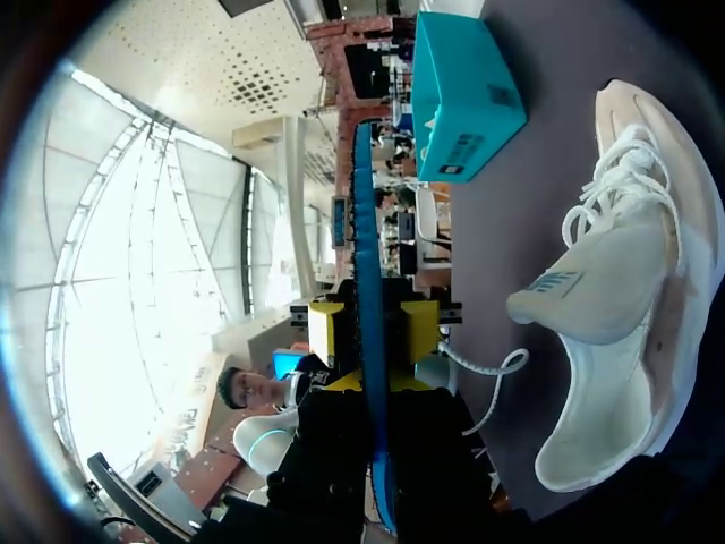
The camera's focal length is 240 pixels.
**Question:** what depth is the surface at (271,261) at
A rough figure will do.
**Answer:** about 787 centimeters

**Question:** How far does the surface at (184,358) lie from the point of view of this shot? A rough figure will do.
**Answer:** about 516 centimeters

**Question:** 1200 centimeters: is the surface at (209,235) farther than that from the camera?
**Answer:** no

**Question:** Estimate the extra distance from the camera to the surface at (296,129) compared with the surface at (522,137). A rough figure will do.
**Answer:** about 558 centimeters

